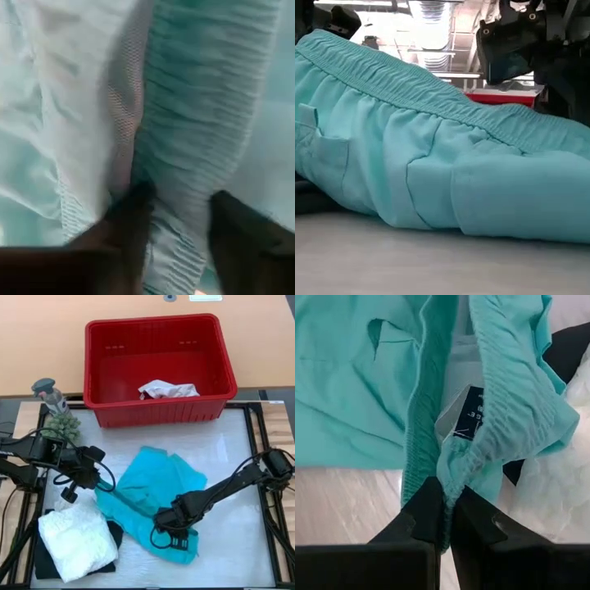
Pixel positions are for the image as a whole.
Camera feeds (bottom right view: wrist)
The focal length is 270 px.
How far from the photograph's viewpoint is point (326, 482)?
0.959 feet

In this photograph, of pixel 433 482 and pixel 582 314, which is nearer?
pixel 433 482

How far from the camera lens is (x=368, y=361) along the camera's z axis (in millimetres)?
282

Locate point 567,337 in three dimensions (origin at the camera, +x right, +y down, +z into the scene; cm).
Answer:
(11.3, -9.6, 25.2)

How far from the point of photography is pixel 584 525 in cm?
19.6

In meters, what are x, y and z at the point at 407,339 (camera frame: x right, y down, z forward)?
(-0.036, -0.104, 0.267)

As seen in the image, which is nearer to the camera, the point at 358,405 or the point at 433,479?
the point at 433,479

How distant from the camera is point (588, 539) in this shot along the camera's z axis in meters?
0.194

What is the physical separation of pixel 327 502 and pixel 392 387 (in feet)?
0.491

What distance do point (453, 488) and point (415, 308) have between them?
25.0cm

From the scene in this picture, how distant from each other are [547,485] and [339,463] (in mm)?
209

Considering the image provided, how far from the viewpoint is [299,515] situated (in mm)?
291

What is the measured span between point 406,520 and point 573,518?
0.565 feet

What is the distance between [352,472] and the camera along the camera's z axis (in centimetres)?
29.0

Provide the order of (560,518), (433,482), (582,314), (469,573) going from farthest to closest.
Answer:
(582,314)
(560,518)
(433,482)
(469,573)

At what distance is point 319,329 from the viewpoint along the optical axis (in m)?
0.301

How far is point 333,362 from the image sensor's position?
0.961 ft
